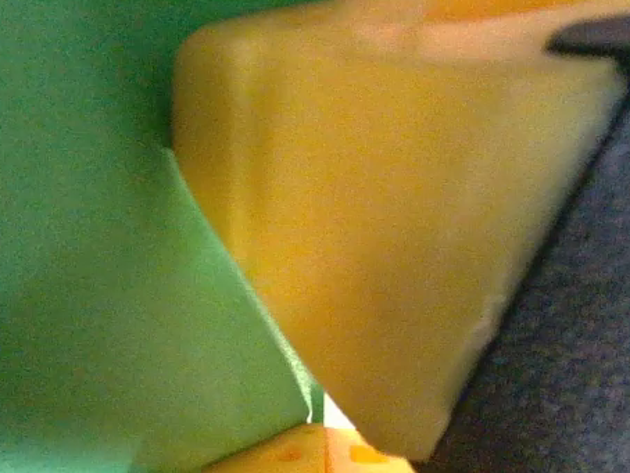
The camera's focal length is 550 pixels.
What depth does the camera see the point at (324,463) at in centimetres? Number only. Answer: 7.5
Depth estimate for the point at (371,242), please. I need it in centimetres. Number only. Answer: 3.5
How far does the point at (324,463) sit from the point at (174,267) in centimetres? Number only. Answer: 3.6
